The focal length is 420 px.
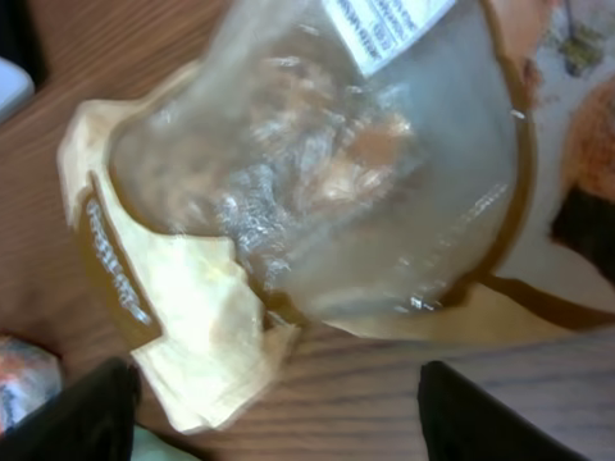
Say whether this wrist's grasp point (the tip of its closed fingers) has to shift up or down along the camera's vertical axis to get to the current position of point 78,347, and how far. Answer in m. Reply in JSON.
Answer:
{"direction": "down", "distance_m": 0.036}

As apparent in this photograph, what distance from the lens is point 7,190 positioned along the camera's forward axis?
0.820 feet

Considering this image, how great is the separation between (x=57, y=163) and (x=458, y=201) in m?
0.21

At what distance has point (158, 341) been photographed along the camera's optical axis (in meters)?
0.15

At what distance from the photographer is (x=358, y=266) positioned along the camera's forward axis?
132mm

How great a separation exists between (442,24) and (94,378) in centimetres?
12.8

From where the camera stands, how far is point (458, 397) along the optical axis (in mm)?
76

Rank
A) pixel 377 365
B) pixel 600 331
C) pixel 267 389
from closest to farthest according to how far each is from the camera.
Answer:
1. pixel 600 331
2. pixel 377 365
3. pixel 267 389

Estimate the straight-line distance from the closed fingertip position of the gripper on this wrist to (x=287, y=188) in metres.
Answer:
0.06

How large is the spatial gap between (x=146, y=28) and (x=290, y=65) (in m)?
0.09

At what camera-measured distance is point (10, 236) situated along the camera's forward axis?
257mm

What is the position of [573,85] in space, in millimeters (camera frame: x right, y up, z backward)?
(72, 40, -116)

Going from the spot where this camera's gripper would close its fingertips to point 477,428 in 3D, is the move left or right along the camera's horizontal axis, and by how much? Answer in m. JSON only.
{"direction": "right", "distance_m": 0.033}

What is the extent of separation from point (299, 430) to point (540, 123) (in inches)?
5.76

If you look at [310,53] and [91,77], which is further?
[91,77]

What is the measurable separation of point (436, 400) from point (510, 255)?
0.203ft

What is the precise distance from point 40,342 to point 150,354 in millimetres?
157

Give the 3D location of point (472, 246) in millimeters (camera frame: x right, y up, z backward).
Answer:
(50, -5, -129)

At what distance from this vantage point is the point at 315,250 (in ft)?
0.43

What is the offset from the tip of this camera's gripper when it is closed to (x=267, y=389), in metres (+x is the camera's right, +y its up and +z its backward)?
(-0.013, -0.035, -0.087)

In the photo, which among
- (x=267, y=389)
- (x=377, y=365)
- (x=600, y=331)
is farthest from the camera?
(x=267, y=389)

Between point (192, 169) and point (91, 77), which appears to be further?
point (91, 77)

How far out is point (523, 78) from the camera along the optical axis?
0.12 metres

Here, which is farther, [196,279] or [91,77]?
[91,77]

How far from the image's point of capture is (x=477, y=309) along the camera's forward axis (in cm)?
13.4

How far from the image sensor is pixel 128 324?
156 mm

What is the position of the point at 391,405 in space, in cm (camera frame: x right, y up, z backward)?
(3.1, -6.5, -15.6)
